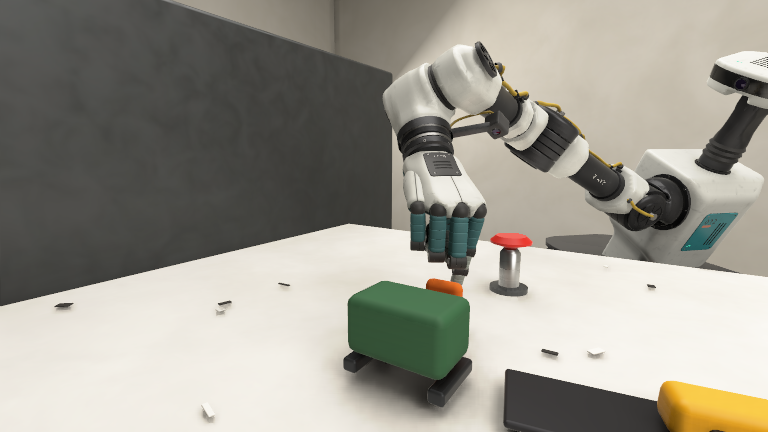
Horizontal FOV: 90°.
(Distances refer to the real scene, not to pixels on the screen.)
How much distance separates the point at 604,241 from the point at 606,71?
0.96m

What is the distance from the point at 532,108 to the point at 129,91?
670 mm

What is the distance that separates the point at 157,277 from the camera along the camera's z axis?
59.6 centimetres

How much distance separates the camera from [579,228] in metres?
1.89

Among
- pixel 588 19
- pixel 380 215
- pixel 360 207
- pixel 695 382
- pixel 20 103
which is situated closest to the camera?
pixel 695 382

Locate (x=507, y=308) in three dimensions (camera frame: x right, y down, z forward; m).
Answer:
(0.154, 0.116, 0.479)

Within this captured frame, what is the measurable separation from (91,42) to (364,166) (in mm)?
757

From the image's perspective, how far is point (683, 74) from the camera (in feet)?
5.24

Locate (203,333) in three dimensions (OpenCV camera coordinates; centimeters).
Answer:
(-19.3, 12.6, 41.1)

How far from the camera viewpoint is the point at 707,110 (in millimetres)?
1571

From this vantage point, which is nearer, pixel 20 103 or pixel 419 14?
pixel 20 103

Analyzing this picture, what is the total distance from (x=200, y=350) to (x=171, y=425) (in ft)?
0.36

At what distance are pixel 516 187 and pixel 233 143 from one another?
1.58 m

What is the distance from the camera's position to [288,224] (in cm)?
98.6

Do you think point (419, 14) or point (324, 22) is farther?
point (324, 22)

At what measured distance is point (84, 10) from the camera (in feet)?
1.95

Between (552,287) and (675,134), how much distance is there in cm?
154.4

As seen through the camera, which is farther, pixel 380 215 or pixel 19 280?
pixel 380 215

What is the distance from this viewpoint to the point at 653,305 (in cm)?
48.9

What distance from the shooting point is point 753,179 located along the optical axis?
0.83 m

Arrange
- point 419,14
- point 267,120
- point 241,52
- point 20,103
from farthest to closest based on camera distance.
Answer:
point 419,14
point 267,120
point 241,52
point 20,103

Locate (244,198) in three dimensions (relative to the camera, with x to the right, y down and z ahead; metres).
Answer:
(-0.316, -0.040, 0.868)

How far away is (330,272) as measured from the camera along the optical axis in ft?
2.04
